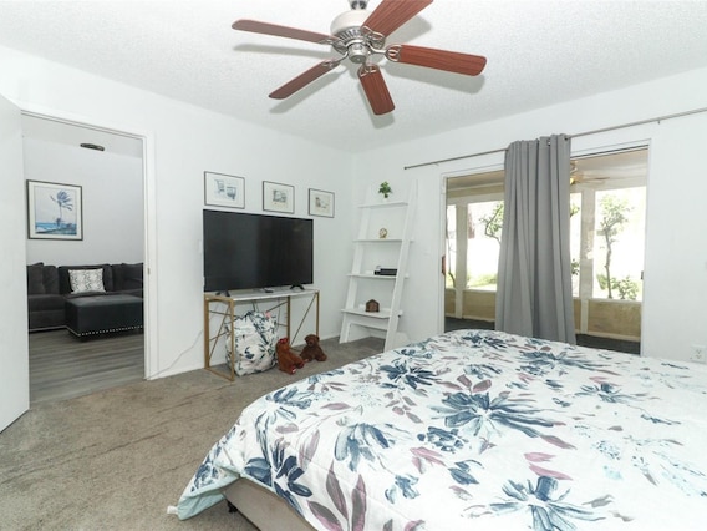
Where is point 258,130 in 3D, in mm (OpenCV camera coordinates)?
(-995, -1410, 3774)

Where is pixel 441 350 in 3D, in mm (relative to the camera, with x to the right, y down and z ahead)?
(470, 457, 1946)

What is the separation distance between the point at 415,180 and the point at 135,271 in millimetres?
4598

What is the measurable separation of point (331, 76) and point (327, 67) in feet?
3.25

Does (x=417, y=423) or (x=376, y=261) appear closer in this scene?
(x=417, y=423)

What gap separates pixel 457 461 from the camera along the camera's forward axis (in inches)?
37.0

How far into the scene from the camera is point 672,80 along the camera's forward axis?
268cm

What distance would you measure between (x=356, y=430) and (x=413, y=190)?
3.41 metres

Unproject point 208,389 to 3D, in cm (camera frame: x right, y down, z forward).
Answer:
(-116, 99, 288)

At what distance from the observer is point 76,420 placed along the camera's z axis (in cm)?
232

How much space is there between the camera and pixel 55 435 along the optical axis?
2.14 meters

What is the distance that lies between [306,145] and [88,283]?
383cm

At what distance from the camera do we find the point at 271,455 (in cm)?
115

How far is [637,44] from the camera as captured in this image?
2.27m

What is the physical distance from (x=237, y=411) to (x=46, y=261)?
4915mm

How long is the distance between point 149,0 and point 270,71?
34.3 inches

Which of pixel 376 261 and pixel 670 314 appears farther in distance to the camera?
pixel 376 261

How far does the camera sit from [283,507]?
1.21 meters

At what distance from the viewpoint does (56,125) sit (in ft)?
9.52

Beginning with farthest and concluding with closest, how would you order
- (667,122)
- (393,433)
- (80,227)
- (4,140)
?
(80,227)
(667,122)
(4,140)
(393,433)

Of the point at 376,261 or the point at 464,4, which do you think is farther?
the point at 376,261

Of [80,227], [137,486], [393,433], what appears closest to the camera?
[393,433]

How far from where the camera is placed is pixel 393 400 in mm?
1309
